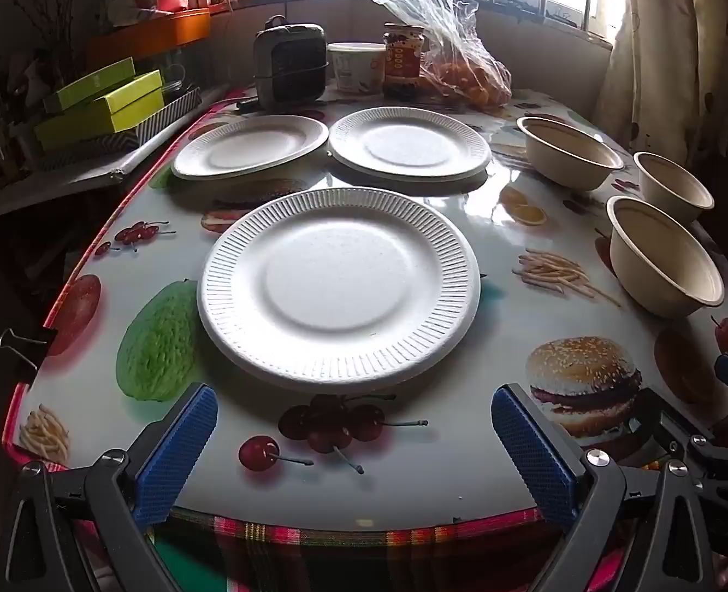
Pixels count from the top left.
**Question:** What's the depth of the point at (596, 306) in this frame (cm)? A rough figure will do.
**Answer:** Estimated at 20 centimetres.

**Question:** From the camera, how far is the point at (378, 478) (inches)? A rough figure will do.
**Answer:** Approximately 5 inches.

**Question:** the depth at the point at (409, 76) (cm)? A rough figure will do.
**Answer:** It's roughly 46 centimetres from the lens.

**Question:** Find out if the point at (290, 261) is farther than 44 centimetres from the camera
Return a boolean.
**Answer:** false

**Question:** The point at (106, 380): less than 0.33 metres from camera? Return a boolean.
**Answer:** true

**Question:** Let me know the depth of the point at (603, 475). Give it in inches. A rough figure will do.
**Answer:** Close to 2 inches.

